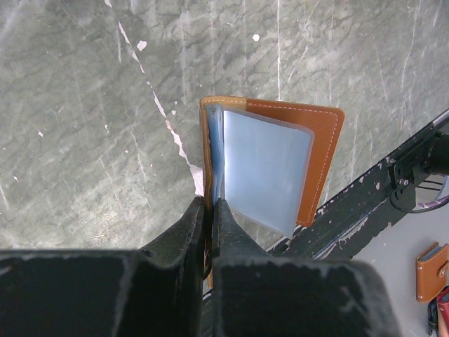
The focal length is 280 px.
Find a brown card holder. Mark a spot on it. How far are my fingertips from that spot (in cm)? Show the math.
Where the fingertips would meet: at (226, 205), depth: about 14.9 cm
Brown card holder: at (432, 263), depth: about 50.5 cm
Ahead = object depth - fingertip depth = 50.5 - 14.9 = 35.6 cm
Right of the fingertips: about 38.7 cm
Down from the fingertips: about 15.5 cm
Straight-line distance = sqrt(ahead^2 + right^2 + down^2) = sqrt(35.6^2 + 38.7^2 + 15.5^2) = 54.8 cm
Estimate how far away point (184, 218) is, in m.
0.108
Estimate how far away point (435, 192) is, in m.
0.493
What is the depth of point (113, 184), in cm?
24.0
